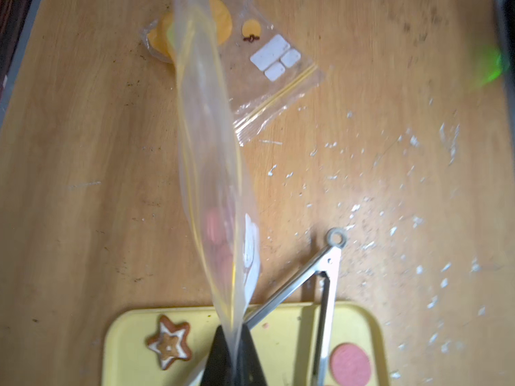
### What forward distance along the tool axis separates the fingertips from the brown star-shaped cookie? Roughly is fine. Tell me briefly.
102 mm along the approach axis.

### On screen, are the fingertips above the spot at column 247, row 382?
Yes.

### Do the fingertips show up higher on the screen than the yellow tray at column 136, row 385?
Yes.

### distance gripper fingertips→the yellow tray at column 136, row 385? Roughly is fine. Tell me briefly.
That's about 233 mm.

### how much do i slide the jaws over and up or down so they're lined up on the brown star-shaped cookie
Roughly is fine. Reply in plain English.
Needs 69 mm to the left and 157 mm down to point at the brown star-shaped cookie.

